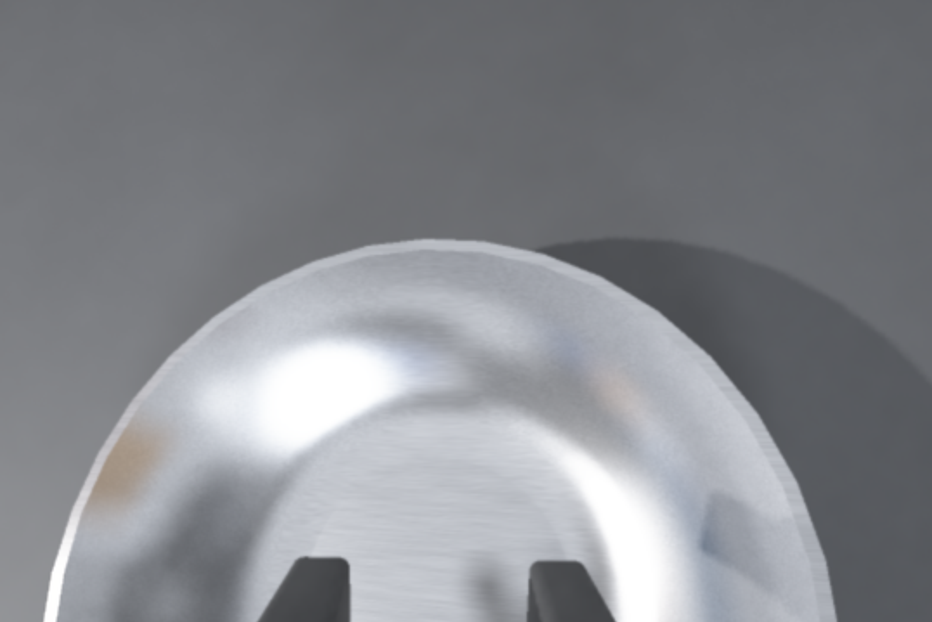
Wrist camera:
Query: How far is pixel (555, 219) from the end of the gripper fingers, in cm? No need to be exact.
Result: 14 cm
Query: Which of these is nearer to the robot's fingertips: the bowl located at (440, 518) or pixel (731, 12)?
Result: The bowl
